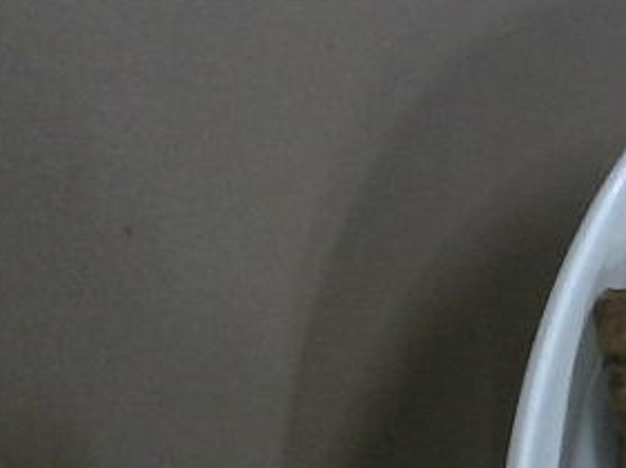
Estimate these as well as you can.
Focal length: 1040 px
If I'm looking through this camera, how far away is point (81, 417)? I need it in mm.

I'd say 159 mm.

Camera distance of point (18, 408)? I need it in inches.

About 6.1 in.

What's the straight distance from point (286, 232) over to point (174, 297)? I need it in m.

Best guess: 0.024 m.

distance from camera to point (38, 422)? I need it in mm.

Looks like 156 mm.

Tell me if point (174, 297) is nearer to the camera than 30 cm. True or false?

true

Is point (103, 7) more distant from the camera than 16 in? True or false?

false

